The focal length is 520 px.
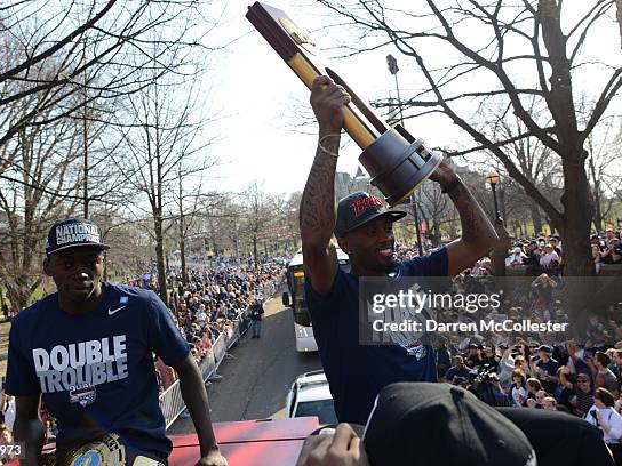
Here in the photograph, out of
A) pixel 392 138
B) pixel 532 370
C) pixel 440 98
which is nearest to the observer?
pixel 392 138

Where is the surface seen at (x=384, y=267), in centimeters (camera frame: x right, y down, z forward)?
(32, 15, 226)

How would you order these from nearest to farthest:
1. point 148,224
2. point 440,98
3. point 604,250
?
point 440,98 < point 604,250 < point 148,224

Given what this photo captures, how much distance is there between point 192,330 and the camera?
1739cm

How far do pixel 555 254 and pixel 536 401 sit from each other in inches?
342

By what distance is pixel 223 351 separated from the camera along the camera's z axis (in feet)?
56.3

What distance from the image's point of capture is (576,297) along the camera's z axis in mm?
9969

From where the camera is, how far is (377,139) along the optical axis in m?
1.89

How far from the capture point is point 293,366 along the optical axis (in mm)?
15530

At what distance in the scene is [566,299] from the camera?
10320 millimetres

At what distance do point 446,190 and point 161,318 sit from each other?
1452 mm

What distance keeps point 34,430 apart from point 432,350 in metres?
1.87

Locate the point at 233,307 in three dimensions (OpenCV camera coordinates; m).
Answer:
(-3.54, 3.43, 23.74)

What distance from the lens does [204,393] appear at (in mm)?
2420

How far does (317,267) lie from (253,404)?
10893 millimetres

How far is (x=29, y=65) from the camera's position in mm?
3876

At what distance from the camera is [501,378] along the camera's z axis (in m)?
8.75

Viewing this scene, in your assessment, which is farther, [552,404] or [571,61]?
[571,61]

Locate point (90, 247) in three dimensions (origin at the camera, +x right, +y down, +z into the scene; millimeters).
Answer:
(-1014, 66, 2368)

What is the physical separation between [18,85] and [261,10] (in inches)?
353

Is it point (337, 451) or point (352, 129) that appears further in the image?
point (352, 129)

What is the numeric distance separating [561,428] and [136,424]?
1781 millimetres
